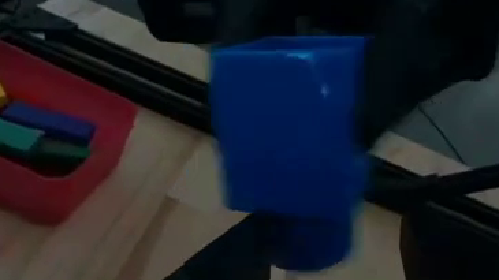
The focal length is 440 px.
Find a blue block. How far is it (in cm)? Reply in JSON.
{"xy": [66, 127], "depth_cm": 41.4}
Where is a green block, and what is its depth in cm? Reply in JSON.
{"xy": [14, 137], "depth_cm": 37.7}
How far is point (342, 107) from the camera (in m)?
0.096
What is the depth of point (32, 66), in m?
0.430
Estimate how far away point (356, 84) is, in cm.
9.8
